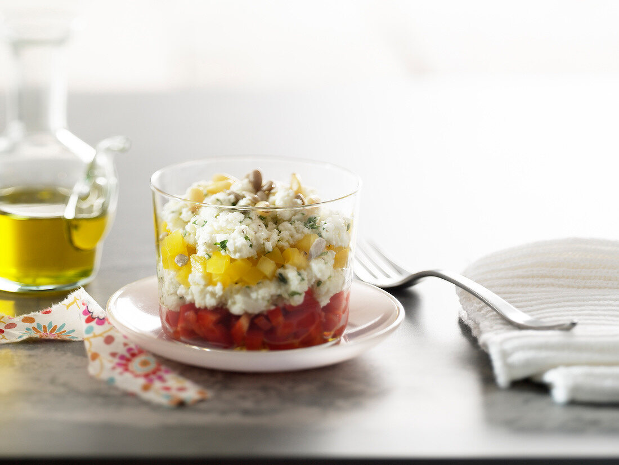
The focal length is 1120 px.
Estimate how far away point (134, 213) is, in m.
0.711
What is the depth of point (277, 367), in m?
0.452
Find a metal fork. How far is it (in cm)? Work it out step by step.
Location: (403, 278)
Edge pixels: (354, 258), (570, 328)
Size in pixels = √((570 − 354)² + (328 − 258)²) = 227 px
Physical size ≈ 11.5 cm
Distance from the camera = focal length × physical size / size in pixels = 1120 × 11.5 / 227 = 56.7 cm
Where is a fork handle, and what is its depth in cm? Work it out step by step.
Location: (492, 301)
Edge pixels: (416, 272), (569, 329)
Size in pixels = √((569 − 416)² + (329 − 272)²) = 163 px
Physical size ≈ 7.2 cm
Distance from the camera = focal length × physical size / size in pixels = 1120 × 7.2 / 163 = 49.5 cm
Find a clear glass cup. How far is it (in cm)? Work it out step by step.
Location: (254, 251)
Edge pixels: (156, 249), (353, 251)
Size in pixels = √((353 − 156)² + (251 − 249)²) = 197 px
Physical size ≈ 8.2 cm
Distance from the camera = focal length × physical size / size in pixels = 1120 × 8.2 / 197 = 46.6 cm
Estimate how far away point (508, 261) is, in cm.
55.1
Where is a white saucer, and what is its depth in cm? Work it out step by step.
Location: (352, 343)
Edge pixels: (112, 323), (389, 333)
Size in pixels = √((389 − 112)² + (333 − 323)²) = 277 px
Physical size ≈ 11.8 cm
Distance from the camera = focal length × physical size / size in pixels = 1120 × 11.8 / 277 = 47.7 cm
